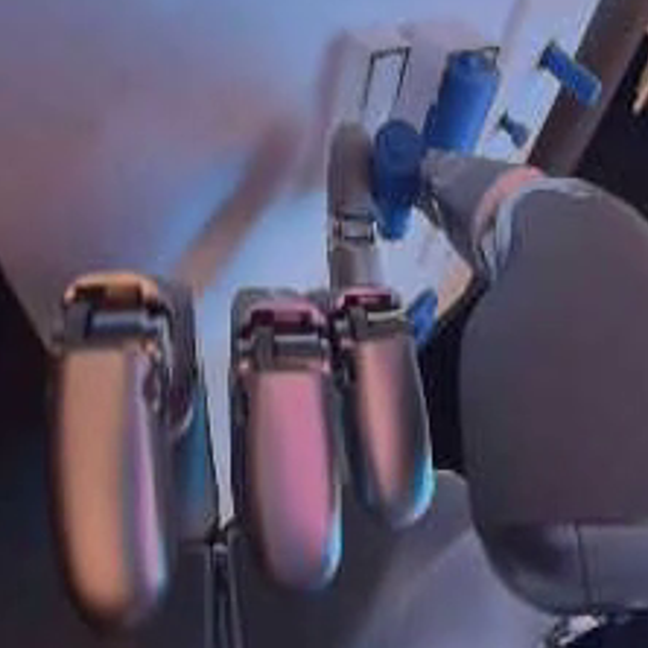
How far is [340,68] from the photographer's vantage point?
122mm

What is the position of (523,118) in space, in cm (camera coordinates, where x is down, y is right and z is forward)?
(-12.4, 14.8, 25.0)

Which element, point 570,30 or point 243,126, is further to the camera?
point 570,30

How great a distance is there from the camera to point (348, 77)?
4.76 inches

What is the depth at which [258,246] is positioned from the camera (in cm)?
15.5

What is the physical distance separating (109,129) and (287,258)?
94 mm

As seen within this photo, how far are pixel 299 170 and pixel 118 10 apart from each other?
81mm

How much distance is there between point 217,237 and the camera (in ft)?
0.449

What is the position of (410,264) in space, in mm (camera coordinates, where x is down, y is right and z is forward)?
(-35, 62, 280)

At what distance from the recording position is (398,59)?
0.386ft

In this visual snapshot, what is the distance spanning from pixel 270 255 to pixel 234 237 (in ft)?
0.074

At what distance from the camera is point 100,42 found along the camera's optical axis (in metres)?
0.073

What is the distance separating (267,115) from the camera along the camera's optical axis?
0.117 m

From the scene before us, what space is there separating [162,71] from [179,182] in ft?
0.097

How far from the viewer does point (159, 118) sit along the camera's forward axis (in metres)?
0.095

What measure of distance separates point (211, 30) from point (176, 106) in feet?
0.060

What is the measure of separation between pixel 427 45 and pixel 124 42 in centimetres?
9.7

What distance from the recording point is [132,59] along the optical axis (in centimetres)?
8.1

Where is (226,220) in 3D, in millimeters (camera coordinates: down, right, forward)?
(-28, -35, 135)
